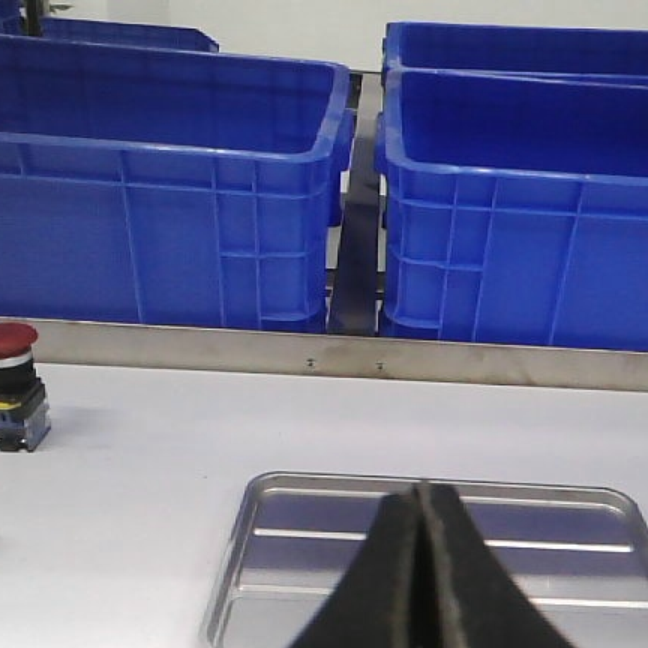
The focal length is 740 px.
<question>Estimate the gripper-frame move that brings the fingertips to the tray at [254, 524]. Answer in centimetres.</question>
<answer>9.2 left, 17.3 down, 26.0 forward</answer>
